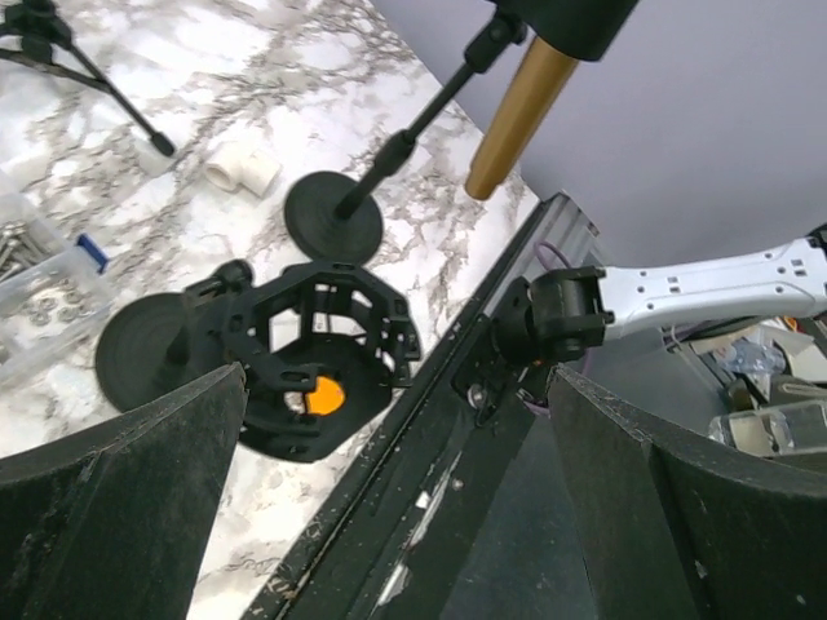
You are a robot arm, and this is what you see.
Q: Scanning the camera image from right to left, does the white elbow fitting show up earlier than the gripper? Return JSON.
A: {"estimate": "no"}
Q: One statement says the white elbow fitting is right of the image centre; another says it is left. Which should be accepted, the first or the second? Return JSON.
A: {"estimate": "the second"}
